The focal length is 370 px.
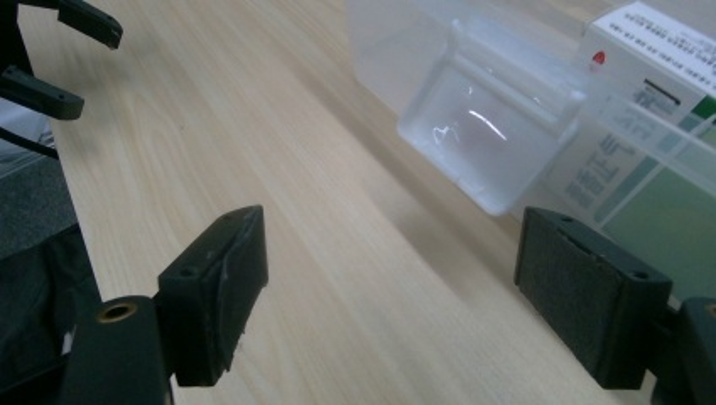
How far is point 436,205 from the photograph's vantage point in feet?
0.718

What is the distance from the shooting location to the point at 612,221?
0.153 meters

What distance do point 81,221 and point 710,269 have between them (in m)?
0.318

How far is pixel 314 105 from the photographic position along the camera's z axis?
27.0cm

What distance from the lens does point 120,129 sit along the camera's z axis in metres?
0.274

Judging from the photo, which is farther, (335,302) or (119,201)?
(119,201)

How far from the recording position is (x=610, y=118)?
12.4 centimetres

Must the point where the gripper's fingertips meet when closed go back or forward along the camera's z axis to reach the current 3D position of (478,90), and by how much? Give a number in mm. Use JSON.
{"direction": "forward", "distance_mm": 42}

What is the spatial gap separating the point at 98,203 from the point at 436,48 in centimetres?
23.0

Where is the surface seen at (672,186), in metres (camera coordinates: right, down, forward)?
(0.106, -0.005, 0.123)

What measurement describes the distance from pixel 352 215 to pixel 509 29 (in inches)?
4.89

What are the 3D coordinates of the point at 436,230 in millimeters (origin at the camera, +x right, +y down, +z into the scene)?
(45, 16, 210)

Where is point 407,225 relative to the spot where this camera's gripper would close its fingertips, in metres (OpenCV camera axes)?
(0.020, 0.007, 0.101)

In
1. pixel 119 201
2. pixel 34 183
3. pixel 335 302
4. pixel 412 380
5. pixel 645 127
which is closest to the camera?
pixel 645 127

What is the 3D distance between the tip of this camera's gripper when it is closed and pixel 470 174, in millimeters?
64

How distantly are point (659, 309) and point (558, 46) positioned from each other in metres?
0.278

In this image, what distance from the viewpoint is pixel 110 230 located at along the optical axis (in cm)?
22.7

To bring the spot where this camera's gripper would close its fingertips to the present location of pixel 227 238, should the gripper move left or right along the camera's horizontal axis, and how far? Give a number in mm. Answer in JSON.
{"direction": "left", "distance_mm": 37}

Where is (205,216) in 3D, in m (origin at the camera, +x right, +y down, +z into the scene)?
(-0.094, 0.009, 0.227)

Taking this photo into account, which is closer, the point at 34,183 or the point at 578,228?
the point at 578,228

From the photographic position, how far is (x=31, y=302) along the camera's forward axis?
0.896ft

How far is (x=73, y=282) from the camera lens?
0.288 metres

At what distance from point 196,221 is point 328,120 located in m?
0.111

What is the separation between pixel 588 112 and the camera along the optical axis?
0.419ft

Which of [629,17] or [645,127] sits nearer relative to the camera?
[645,127]

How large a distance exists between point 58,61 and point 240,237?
1.194 ft

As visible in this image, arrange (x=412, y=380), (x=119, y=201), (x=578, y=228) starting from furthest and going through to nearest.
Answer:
(x=119, y=201)
(x=412, y=380)
(x=578, y=228)
